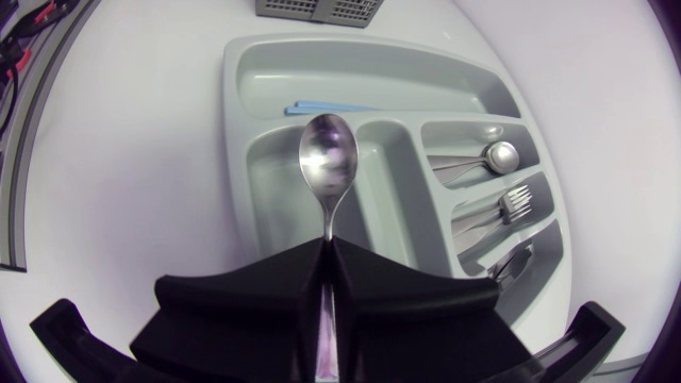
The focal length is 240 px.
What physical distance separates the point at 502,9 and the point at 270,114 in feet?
2.394

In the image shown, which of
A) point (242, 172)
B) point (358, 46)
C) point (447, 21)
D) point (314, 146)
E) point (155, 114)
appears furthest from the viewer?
point (447, 21)

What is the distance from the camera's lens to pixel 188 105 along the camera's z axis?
157 millimetres

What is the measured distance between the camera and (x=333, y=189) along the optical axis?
102 mm

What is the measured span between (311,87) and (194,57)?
11.3cm

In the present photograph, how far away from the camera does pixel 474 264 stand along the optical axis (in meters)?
0.161

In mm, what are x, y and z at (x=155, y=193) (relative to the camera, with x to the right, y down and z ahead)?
(-115, 9, 130)

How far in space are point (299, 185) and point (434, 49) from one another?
0.201 meters

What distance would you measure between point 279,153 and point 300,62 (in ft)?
0.286

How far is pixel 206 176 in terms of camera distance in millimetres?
147

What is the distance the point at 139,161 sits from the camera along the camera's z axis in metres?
0.131

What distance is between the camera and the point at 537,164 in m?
0.228

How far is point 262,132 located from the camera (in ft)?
0.435

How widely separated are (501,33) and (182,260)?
810 mm

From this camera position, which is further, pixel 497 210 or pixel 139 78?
pixel 497 210

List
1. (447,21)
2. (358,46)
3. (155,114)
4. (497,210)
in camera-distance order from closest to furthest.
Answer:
(155,114), (358,46), (497,210), (447,21)

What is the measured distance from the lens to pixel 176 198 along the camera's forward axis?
0.134 metres

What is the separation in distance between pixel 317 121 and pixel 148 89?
0.159 m

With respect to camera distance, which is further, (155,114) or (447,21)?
(447,21)

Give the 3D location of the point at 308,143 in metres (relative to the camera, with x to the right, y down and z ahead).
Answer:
(-0.010, -0.016, 0.103)

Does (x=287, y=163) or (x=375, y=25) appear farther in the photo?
(x=375, y=25)

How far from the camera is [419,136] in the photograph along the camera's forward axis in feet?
0.525

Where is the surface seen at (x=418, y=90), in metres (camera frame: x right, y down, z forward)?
(0.102, -0.103, 0.255)
